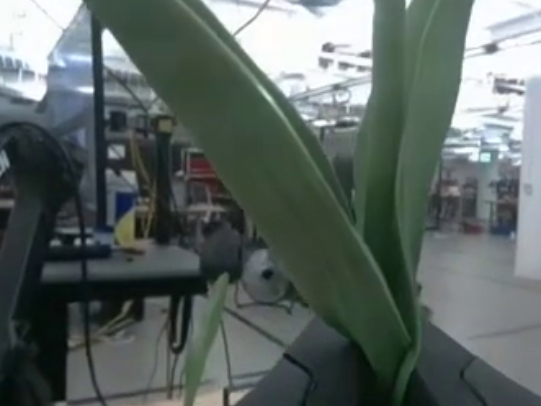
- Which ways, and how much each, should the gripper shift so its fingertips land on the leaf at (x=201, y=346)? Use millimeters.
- left: 90 mm, down: 165 mm, forward: 230 mm
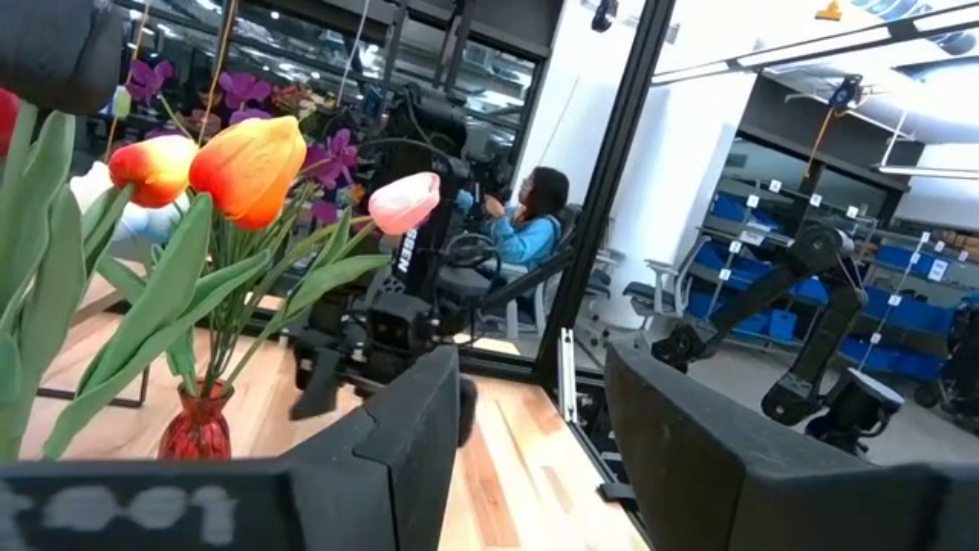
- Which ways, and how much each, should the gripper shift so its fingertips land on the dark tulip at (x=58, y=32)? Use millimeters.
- left: 150 mm, up: 76 mm, forward: 78 mm
